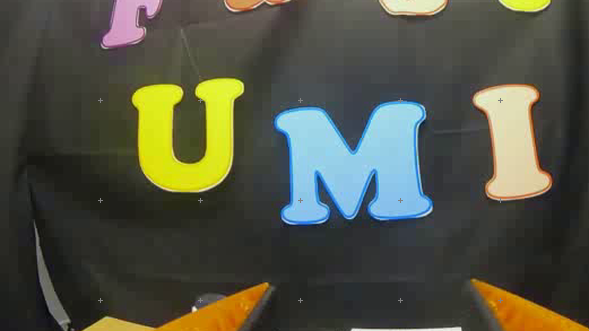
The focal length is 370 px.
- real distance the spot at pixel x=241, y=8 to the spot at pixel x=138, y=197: 693 mm
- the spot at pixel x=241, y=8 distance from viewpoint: 993 mm
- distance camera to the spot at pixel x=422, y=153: 830 mm
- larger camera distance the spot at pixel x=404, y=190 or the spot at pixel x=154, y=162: the spot at pixel x=154, y=162
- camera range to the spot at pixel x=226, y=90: 973 mm
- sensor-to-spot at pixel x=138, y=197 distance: 1034 mm
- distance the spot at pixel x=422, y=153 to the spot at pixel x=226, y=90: 541 mm
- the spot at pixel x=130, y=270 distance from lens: 1029 mm
